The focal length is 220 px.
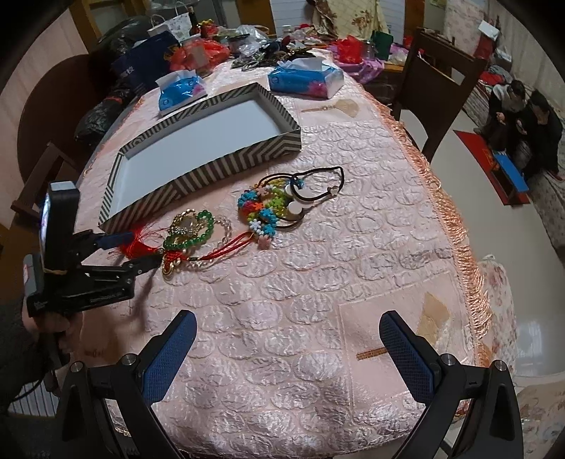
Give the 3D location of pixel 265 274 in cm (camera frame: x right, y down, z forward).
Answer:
(-1.8, 2.4, 21.2)

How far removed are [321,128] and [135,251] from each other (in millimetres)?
328

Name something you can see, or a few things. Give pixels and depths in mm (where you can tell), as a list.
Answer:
- striped tray (218, 166): 251 mm
- dark blue bag (144, 63)

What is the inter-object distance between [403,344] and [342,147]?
0.272m

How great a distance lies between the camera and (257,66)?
19.07 inches

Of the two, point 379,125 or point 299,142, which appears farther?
point 379,125

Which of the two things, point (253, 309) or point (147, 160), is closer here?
point (253, 309)

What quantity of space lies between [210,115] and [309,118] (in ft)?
0.663

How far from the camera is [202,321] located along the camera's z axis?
200mm

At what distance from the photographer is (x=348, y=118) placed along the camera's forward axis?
12.03 inches

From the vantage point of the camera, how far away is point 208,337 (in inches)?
7.57

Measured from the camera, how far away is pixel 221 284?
214 mm

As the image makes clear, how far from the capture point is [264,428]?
147 mm

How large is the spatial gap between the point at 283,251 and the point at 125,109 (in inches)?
38.80

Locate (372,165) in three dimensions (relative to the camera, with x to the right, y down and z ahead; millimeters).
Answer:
(115, -111, 253)

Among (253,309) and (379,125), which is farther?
(379,125)

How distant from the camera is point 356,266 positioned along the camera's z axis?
0.203 m

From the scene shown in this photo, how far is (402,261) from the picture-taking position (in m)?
0.198
